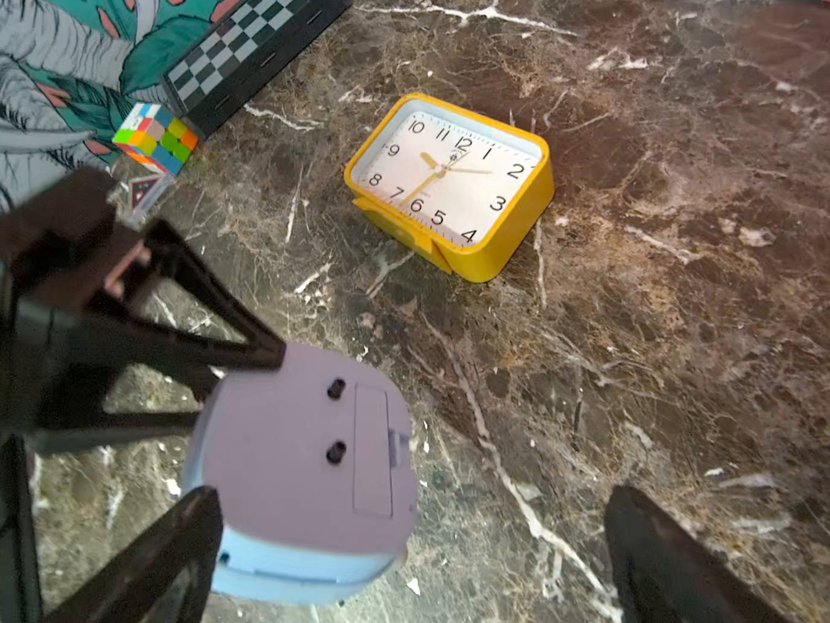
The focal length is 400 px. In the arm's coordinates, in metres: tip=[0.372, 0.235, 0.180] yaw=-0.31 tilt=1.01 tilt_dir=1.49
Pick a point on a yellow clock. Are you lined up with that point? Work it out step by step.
Yellow clock: pixel (454, 182)
Spot straight below the gripper: (512, 510)
Gap right in the image ≈ -0.014 m
Gap up in the image ≈ 0.202 m
Image right, in the arm's axes = (cos(yaw), sin(yaw)) = (cos(-0.31), sin(-0.31)) = (0.952, -0.305)
Image up, in the arm's axes = (-sin(yaw), cos(yaw)) = (0.305, 0.952)
Move = gap right * image right + gap up * image up = -0.014 * (0.952, -0.305) + 0.202 * (0.305, 0.952) = (0.048, 0.197) m
Goal = tip + move = (0.372, 0.235) + (0.048, 0.197) = (0.420, 0.432) m
Distance to move = sqrt(0.048^2 + 0.197^2) = 0.203 m
Lined up (within 0.02 m)? 0.203 >= 0.02, so no
